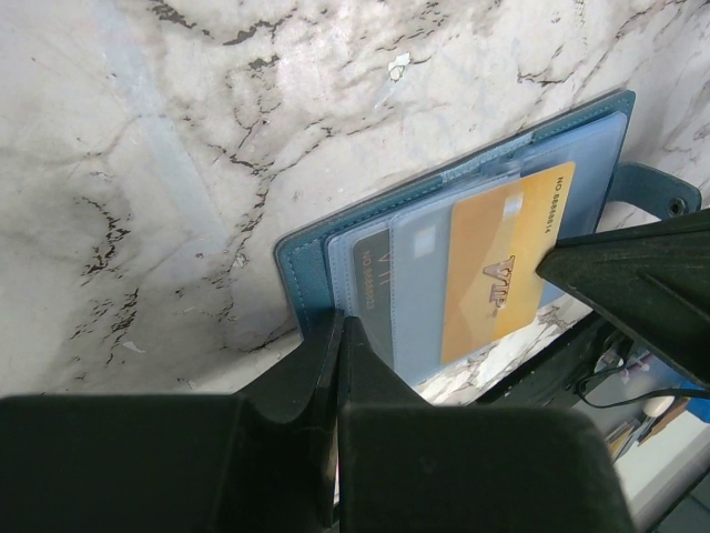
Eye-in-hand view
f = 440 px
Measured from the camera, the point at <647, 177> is 7 in away.
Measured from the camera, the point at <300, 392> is 3 in away.
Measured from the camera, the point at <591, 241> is 7 in away.
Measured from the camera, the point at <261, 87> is 4 in away.
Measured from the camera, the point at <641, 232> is 7 in away.
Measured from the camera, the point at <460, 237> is 6 in away.
